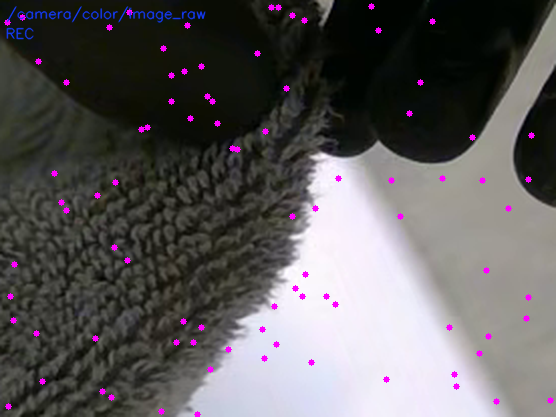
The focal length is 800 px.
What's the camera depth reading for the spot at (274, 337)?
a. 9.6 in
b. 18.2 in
b
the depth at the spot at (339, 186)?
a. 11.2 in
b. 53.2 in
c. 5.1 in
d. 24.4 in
d
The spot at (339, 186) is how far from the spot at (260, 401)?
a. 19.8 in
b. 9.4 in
b
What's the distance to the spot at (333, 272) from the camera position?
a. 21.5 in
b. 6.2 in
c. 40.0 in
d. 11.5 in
a
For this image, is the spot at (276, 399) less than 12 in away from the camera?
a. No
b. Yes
a
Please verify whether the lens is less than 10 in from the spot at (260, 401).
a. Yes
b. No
b
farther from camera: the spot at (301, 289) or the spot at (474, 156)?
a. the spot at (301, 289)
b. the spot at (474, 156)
b
